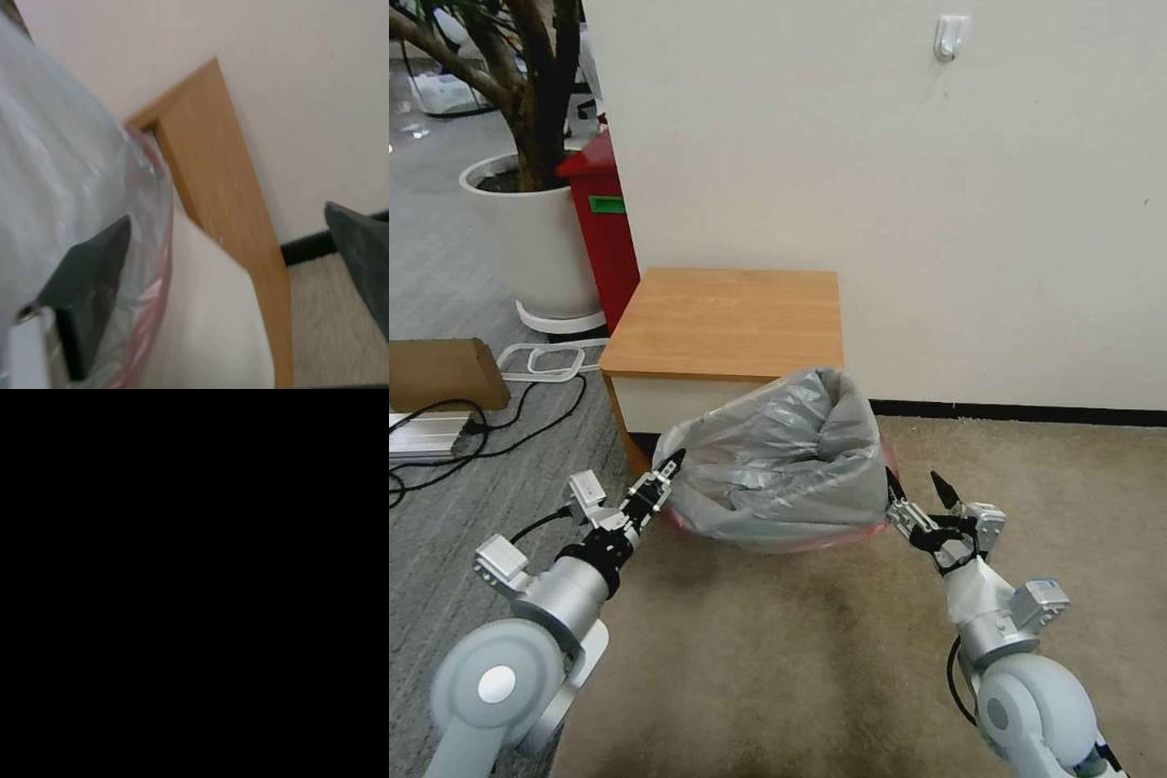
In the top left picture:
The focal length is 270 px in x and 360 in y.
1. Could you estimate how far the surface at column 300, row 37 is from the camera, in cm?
Maybe 55.9cm.
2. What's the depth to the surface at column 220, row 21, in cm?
Maybe 58.5cm.
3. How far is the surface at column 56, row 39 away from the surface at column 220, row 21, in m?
Around 0.413m.
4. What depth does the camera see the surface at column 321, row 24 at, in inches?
I'd estimate 21.3in.
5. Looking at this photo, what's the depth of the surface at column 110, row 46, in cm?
Maybe 66.2cm.
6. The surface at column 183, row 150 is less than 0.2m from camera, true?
No
